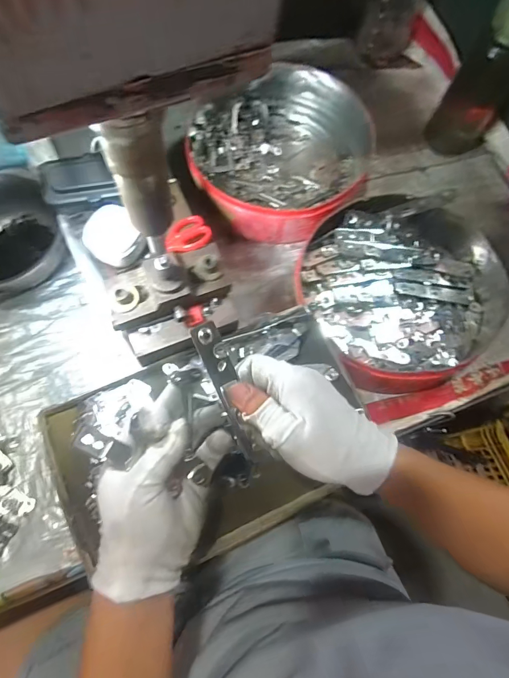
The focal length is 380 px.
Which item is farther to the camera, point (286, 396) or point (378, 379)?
point (378, 379)

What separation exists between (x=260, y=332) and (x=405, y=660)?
300mm

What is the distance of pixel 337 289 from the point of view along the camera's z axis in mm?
514

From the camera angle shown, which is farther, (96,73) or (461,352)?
(461,352)

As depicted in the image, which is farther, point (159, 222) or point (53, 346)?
point (53, 346)

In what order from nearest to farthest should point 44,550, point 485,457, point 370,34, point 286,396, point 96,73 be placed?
point 96,73 < point 286,396 < point 44,550 < point 370,34 < point 485,457

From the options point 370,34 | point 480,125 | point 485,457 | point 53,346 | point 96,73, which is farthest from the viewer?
point 485,457

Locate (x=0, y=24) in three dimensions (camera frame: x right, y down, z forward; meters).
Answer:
(-0.076, -0.092, 0.122)

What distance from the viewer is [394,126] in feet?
2.206

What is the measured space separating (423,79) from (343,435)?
661 mm

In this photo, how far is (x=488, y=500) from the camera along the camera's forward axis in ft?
0.968

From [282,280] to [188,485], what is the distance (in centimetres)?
32.5

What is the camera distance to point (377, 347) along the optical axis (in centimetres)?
49.8

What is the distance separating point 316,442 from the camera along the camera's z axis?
253mm

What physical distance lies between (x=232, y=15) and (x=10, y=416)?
45.5 centimetres

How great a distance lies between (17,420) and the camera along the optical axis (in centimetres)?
43.4

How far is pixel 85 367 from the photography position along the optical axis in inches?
18.13

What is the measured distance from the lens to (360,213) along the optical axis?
0.527m

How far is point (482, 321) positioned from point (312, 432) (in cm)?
37.8

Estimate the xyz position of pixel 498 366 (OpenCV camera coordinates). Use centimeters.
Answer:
(31.2, 4.1, 51.7)

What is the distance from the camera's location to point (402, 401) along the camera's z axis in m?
0.481

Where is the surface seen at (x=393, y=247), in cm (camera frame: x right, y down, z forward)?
(17.6, -11.1, 52.8)

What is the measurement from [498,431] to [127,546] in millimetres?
909
